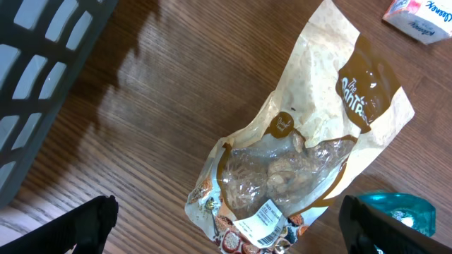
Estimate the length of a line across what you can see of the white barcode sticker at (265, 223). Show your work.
Physical size ≈ 3.6 cm
Opposite edges: (247, 237), (280, 212)
Size in pixels = √((280 - 247)² + (237 - 212)²) = 41 px
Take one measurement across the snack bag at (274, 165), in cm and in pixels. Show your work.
Physical size ≈ 21.1 cm
Opposite edges: (211, 239), (375, 50)
Size in pixels = √((375 - 211)² + (239 - 50)²) = 250 px
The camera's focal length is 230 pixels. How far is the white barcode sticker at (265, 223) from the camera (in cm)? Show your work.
Distance from the camera = focal length · physical size / size in pixels = 230 · 3.6 / 41 = 20.2 cm
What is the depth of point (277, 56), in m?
0.213
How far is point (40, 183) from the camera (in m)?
0.197
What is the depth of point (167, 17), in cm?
19.9
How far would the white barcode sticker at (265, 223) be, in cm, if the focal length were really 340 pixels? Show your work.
Distance from the camera = focal length · physical size / size in pixels = 340 · 3.6 / 41 = 29.9 cm
